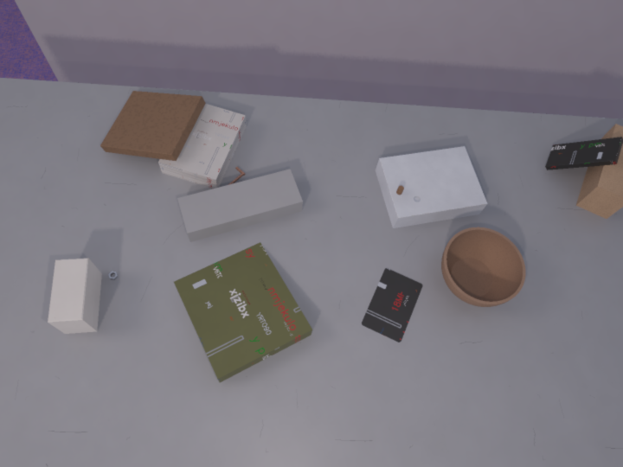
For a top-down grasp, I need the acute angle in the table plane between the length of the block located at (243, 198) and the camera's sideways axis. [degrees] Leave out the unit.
19

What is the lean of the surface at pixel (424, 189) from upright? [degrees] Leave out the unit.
90

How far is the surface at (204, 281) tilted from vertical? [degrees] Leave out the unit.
79

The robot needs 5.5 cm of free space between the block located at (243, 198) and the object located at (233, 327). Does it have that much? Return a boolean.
False

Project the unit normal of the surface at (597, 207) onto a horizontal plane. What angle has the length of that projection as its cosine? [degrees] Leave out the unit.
0

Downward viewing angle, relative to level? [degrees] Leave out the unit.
65

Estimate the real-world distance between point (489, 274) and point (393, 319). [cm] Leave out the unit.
14.7

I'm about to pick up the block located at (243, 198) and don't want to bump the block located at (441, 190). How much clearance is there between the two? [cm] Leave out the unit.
11.8

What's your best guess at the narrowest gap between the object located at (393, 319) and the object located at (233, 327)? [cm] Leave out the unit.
6.5

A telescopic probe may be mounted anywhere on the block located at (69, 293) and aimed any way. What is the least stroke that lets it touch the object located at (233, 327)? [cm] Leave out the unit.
8.9

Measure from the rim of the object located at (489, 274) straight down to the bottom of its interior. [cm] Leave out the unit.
4.5

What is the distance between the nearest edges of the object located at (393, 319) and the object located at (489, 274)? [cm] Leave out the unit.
3.0

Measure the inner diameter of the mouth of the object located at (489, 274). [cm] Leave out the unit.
9.6

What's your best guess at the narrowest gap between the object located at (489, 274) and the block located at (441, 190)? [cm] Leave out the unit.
3.9

